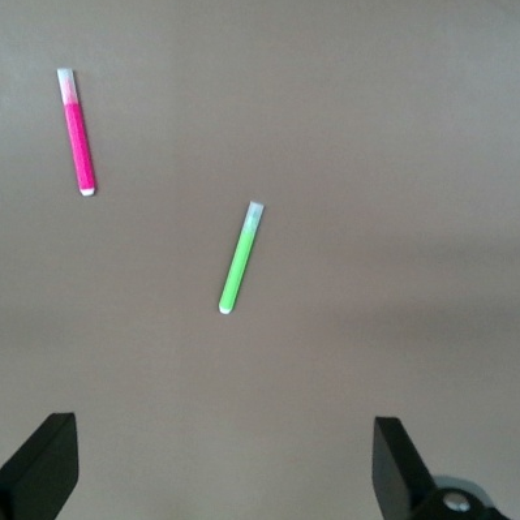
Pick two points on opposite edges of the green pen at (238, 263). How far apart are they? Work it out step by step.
True span: about 13.5 cm
Endpoints: (223, 313), (257, 202)
Span in the image = sqrt((257 - 223)^2 + (313 - 202)^2) = 116 px
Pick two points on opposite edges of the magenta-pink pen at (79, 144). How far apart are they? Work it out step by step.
True span: about 13.3 cm
Endpoints: (65, 68), (88, 194)
Span in the image = sqrt((88 - 65)^2 + (194 - 68)^2) = 128 px
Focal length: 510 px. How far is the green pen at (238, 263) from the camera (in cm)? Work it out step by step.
Depth = focal length * true span / span in the image = 510 * 13.5 / 116 = 59.4 cm
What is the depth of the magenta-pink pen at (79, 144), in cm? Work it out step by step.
Depth = focal length * true span / span in the image = 510 * 13.3 / 128 = 53.0 cm
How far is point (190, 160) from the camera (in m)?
0.554
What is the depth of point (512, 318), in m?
0.602
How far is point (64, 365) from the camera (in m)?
0.603
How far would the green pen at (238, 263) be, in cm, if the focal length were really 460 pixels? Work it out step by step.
Depth = focal length * true span / span in the image = 460 * 13.5 / 116 = 53.5 cm
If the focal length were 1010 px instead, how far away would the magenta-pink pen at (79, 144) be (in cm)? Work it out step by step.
Depth = focal length * true span / span in the image = 1010 * 13.3 / 128 = 104.9 cm
